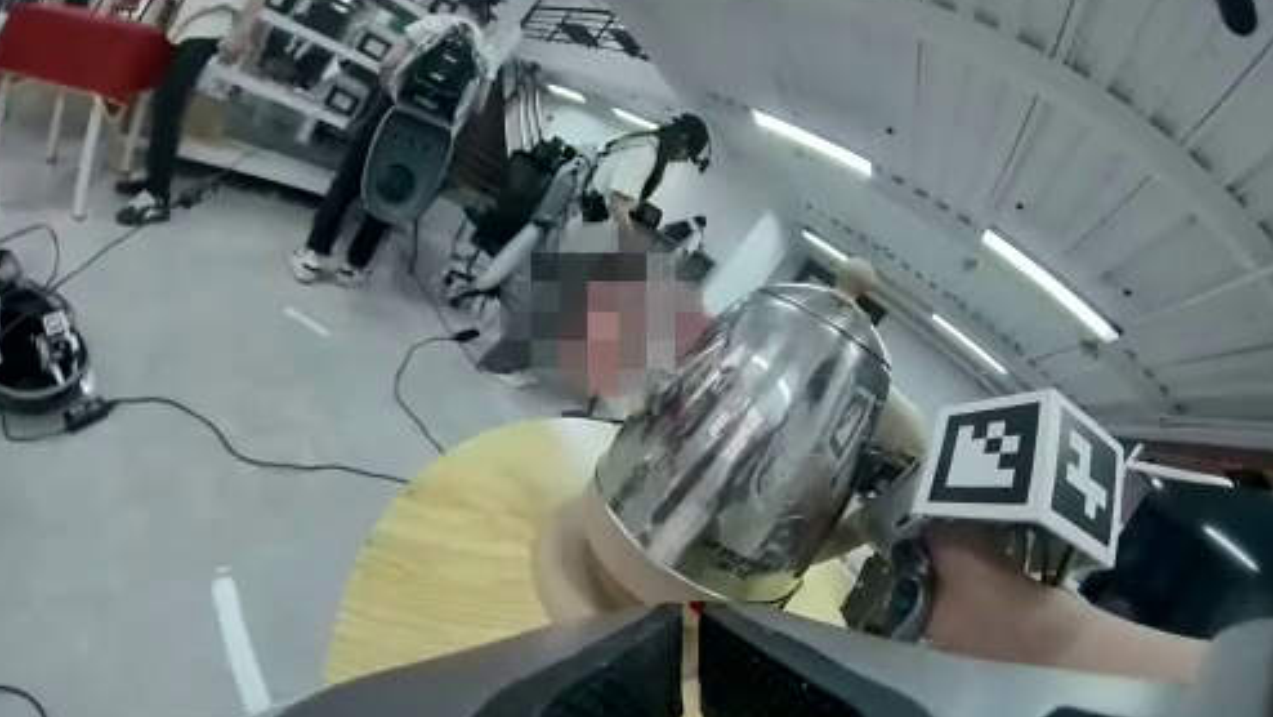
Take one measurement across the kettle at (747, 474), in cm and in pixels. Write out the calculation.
Real size ≈ 17.2 cm
Endpoints: (663, 571), (874, 331)
Apparent size = √((874 - 663)² + (571 - 331)²) = 320 px
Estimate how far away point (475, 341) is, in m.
1.956
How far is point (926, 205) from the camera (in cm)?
311.5
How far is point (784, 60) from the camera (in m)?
2.565
